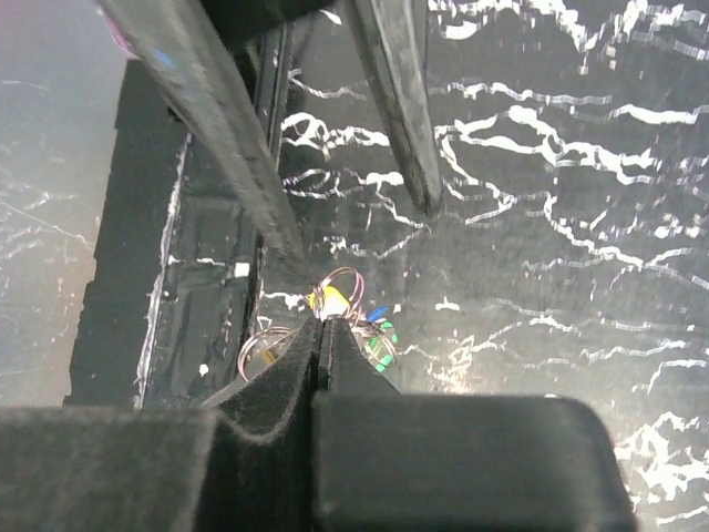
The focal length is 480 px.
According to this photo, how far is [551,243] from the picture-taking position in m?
0.34

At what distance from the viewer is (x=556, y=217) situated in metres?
0.35

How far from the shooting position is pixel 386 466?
0.102ft

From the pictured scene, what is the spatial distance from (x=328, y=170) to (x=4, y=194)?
0.828 feet

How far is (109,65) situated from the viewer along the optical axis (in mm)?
392

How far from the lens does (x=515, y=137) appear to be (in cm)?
36.4

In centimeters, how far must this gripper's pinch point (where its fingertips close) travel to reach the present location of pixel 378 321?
18.7

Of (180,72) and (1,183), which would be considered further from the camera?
(1,183)

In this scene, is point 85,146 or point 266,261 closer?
point 266,261

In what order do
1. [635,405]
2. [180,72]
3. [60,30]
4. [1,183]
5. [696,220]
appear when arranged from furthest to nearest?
[60,30]
[1,183]
[696,220]
[635,405]
[180,72]

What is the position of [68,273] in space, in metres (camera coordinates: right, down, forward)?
(-0.210, 0.005, 0.348)

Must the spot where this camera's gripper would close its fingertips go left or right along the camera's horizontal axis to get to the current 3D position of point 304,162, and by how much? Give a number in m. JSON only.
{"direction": "left", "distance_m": 0.029}

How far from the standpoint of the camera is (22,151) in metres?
0.38

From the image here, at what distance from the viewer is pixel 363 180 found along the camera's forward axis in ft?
1.18

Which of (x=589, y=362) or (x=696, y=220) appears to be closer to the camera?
(x=589, y=362)

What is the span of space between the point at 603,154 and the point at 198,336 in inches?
12.75

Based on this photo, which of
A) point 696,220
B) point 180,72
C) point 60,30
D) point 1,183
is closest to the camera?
point 180,72

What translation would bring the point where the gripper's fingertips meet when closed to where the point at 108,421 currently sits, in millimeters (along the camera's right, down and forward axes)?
(-8, -8, -116)

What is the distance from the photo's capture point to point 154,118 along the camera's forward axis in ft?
1.24

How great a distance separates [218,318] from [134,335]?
6.0 centimetres

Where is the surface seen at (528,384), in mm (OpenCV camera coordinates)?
(116, 79, 320)

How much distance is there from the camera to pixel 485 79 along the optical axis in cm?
37.7

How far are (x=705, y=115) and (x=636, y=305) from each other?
0.529ft

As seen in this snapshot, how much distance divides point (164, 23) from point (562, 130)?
34.0 cm

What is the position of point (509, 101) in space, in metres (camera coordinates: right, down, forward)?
(0.119, -0.127, 0.372)

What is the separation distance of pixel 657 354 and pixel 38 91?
510 mm

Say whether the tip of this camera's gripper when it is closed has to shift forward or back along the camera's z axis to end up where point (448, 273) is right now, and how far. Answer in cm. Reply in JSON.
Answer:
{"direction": "forward", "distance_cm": 19.1}
